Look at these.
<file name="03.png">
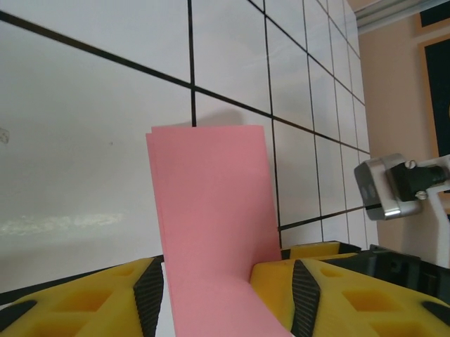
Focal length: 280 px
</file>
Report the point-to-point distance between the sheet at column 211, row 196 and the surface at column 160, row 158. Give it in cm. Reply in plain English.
Approximately 4.2 centimeters.
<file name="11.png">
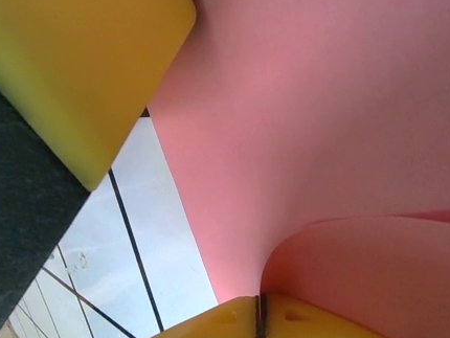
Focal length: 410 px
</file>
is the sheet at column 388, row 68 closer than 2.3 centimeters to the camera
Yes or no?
no
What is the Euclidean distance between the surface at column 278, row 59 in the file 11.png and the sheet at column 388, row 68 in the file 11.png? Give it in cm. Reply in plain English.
They're about 2.0 centimeters apart.
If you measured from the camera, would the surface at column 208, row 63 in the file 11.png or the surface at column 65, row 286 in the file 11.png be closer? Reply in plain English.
The closer one is the surface at column 208, row 63 in the file 11.png.
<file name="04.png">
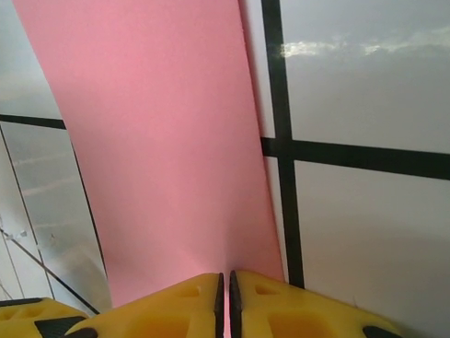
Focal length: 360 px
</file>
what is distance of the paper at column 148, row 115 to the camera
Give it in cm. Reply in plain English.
9.8 centimeters.
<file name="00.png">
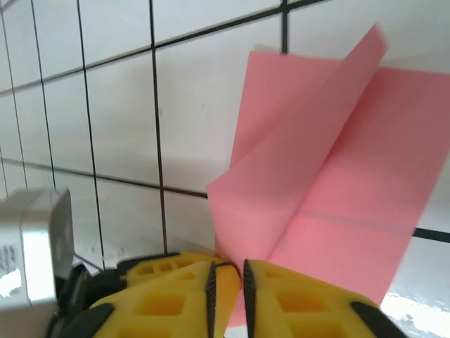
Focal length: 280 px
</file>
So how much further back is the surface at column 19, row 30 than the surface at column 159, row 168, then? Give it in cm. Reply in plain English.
Roughly 12.7 centimeters.
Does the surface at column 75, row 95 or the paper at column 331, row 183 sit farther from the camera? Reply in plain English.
The surface at column 75, row 95 is deeper.
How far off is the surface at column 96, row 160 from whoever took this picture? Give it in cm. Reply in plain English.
26.4 centimeters from the camera.
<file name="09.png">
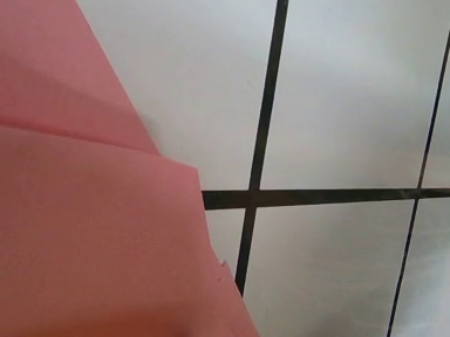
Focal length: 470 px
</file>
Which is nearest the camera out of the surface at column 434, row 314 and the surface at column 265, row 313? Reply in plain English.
That would be the surface at column 265, row 313.
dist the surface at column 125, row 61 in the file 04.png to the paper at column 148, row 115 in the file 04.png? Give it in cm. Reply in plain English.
Approximately 1.6 centimeters.
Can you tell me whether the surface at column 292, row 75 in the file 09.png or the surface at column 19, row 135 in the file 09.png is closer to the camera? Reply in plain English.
That's the surface at column 19, row 135 in the file 09.png.
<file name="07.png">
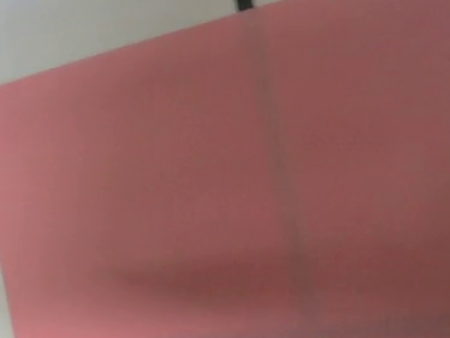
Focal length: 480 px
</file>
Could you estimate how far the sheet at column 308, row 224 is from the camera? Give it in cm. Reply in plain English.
10.0 centimeters.
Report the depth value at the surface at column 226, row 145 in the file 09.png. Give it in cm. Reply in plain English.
Roughly 9.3 centimeters from the viewpoint.
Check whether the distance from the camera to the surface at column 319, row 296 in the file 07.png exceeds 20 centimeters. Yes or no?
no
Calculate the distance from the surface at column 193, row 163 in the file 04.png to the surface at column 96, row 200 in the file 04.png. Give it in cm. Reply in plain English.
Estimated: 6.7 centimeters.
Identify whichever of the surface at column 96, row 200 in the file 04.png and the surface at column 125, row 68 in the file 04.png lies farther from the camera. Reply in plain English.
The surface at column 96, row 200 in the file 04.png is further away.
